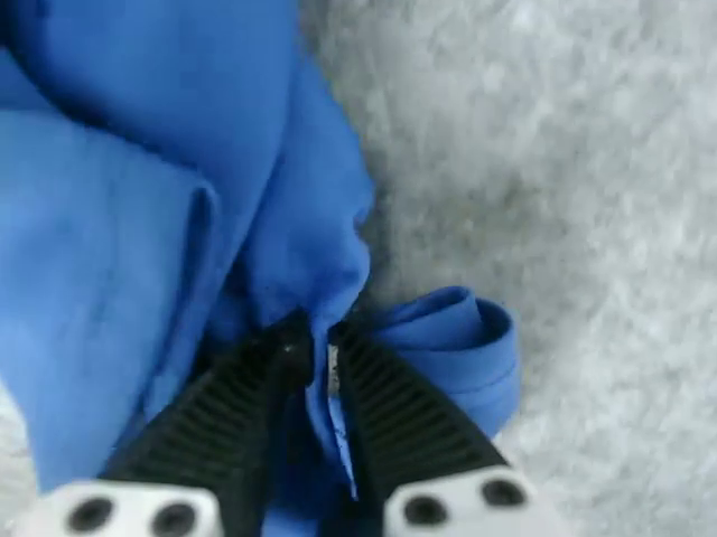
Say the depth of pixel [385, 143]. [mm] Roughly is fine. Number only. 130
Where along the depth axis is pixel [661, 209], counting from the camera? [mm] Roughly is fine. Number only. 138
Where along the depth axis is pixel [404, 322], counting from the camera? [mm] Roughly is fine. Number only. 129
How far off is pixel [138, 19] from whoever took this picture? [mm] Roughly is fine. Number only. 102
